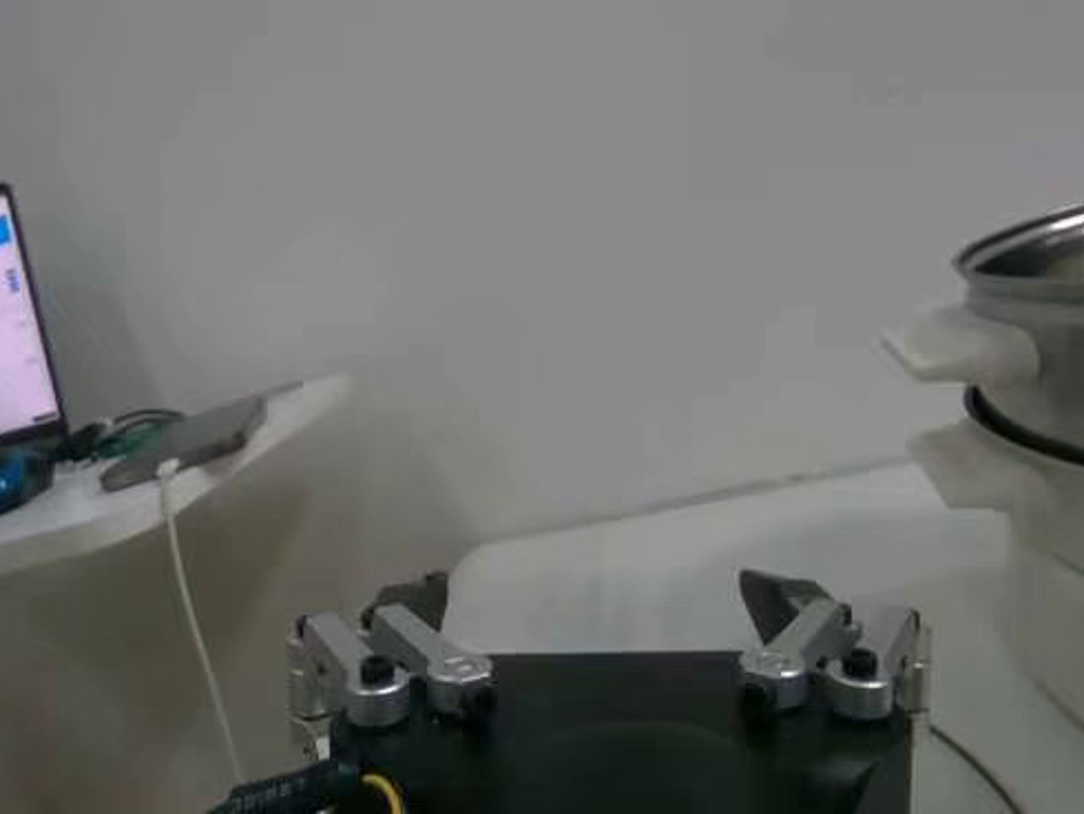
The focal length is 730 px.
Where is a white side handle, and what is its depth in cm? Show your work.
Location: (956, 346)
Endpoints: (886, 345), (1034, 345)
Size in pixels = 1034 - 886 = 148 px
Physical size: about 6.5 cm
Depth = focal length * physical size / size in pixels = 730 * 6.5 / 148 = 32.1 cm
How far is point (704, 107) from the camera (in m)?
0.62
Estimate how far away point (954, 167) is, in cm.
60.0
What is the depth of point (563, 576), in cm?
63.6
